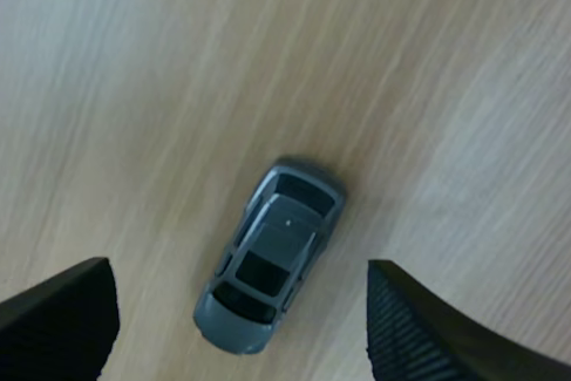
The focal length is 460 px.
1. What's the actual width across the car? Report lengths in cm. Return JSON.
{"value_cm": 2.5}
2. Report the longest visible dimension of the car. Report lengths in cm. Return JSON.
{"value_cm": 6.7}
